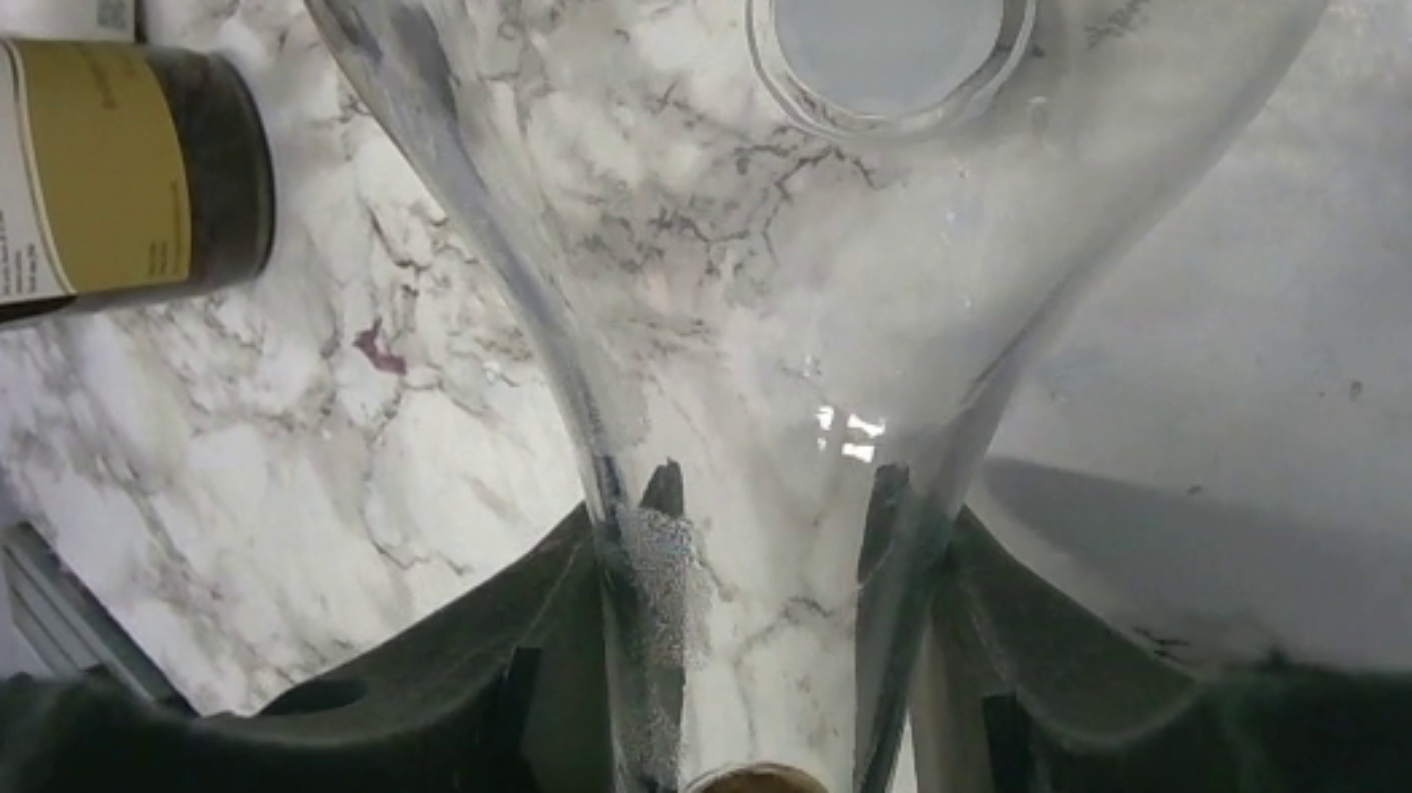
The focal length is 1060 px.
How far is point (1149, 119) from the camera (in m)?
0.13
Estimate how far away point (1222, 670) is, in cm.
13.7
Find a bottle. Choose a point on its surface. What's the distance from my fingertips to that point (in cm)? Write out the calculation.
Where the fingertips would meet: pixel (787, 485), depth ≈ 14.9 cm
Bottle: pixel (116, 189), depth ≈ 27.0 cm
Forward = object depth − fingertip depth = 27.0 − 14.9 = 12.1 cm
Right of the fingertips ≈ -17.9 cm
Down from the fingertips ≈ -6.0 cm
Total distance = √(forward² + right² + down²) = √(12.1² + (-17.9)² + (-6.0)²) = 22.4 cm
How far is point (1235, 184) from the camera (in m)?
0.12
